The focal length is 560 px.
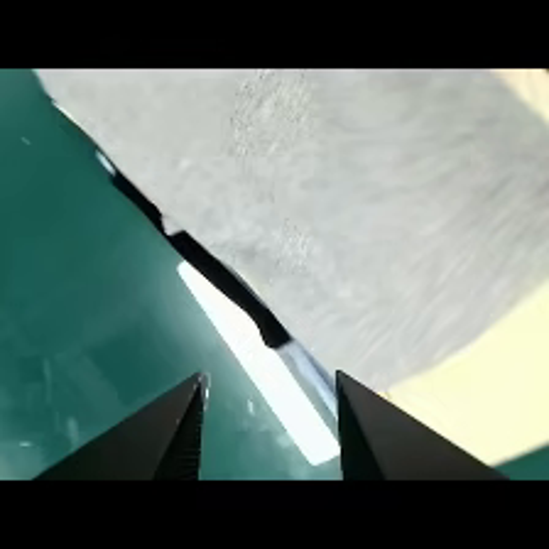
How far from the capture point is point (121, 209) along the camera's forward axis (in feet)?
1.35

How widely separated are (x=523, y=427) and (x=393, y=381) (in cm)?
10.2

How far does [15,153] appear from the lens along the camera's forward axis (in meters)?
0.42

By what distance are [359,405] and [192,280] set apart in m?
0.28

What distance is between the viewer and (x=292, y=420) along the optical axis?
0.43m

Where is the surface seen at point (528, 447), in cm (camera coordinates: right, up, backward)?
(21.3, -10.5, -41.6)

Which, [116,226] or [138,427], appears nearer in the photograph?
[138,427]

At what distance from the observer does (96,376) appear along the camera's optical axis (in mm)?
439

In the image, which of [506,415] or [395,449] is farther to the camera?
[506,415]

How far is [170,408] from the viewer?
0.14m

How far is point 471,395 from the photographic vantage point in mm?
415

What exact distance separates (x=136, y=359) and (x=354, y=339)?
165mm

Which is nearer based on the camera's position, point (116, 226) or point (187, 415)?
point (187, 415)

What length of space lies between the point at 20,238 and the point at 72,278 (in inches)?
1.94

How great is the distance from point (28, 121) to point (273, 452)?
309mm

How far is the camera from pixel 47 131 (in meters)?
0.41

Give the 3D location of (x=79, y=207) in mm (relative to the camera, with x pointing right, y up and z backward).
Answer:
(-117, 72, -416)

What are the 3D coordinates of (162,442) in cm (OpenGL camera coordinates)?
(-1.7, -3.0, -12.4)

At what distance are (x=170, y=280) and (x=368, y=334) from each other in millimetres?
149

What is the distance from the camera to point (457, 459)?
109 mm

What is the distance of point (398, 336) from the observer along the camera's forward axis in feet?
1.30
